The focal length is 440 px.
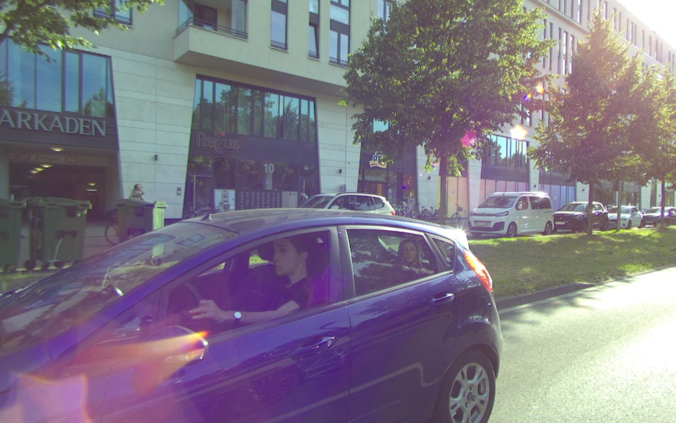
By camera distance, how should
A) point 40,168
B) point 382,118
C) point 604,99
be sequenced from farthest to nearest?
point 40,168 > point 604,99 > point 382,118

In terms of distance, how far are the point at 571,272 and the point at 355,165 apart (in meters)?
18.9

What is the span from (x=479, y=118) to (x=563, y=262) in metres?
4.15

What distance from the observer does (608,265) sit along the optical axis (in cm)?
1053

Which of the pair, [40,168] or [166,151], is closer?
[166,151]

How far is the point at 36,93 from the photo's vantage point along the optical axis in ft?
58.5

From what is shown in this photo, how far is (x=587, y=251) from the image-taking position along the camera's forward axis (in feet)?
42.8

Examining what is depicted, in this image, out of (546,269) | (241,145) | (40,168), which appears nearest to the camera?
(546,269)

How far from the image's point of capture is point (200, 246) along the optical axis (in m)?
2.52

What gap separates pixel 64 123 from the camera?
60.2ft

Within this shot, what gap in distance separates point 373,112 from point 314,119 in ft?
45.5

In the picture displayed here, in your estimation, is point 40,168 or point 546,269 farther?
point 40,168

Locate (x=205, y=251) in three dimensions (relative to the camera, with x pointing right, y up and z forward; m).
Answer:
(-0.74, -0.22, 2.56)

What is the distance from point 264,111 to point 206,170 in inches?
172

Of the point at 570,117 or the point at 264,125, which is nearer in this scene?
the point at 570,117

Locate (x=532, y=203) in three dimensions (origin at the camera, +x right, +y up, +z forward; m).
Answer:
(8.51, 0.34, 18.79)

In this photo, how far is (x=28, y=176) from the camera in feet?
98.2

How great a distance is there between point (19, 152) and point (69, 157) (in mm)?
1957

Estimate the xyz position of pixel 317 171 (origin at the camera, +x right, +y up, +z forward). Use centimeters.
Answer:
(-119, 224, 2570)

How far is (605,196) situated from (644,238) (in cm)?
3729

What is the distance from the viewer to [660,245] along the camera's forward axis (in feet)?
51.6

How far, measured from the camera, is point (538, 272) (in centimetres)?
873

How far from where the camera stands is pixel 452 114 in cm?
1184
